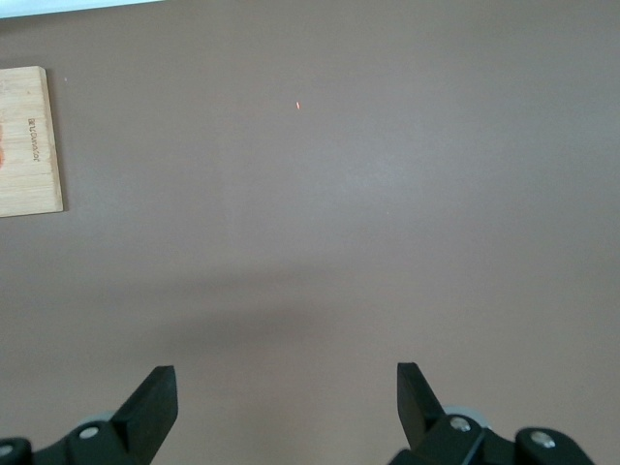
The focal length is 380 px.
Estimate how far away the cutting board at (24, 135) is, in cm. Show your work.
Real size ≈ 24.4 cm
Endpoints: (18, 68), (31, 213)
Apparent size = sqrt((31 - 18)^2 + (213 - 68)^2) = 146 px
Distance from the camera = focal length * real size / apparent size = 380 * 24.4 / 146 = 63.5 cm
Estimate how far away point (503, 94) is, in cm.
60.8
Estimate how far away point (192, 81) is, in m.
0.62
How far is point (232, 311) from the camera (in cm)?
64.3
